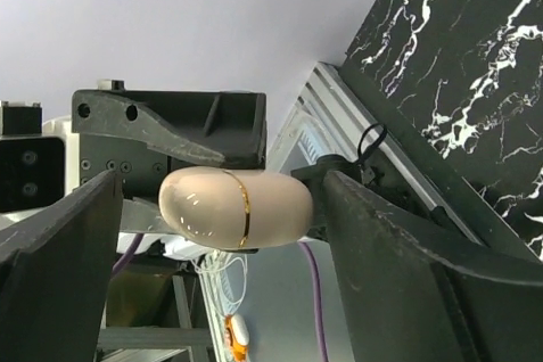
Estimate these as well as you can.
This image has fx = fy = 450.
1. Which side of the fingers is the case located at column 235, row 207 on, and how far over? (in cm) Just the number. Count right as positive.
0.5
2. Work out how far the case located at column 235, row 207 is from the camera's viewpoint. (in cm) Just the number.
12.9
